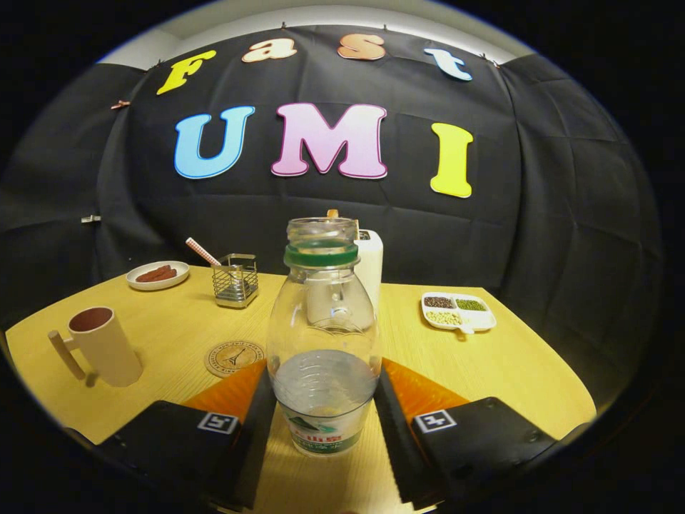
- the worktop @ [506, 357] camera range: 284 mm
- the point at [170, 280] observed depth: 487 mm
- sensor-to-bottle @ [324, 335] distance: 95 mm
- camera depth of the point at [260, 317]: 405 mm
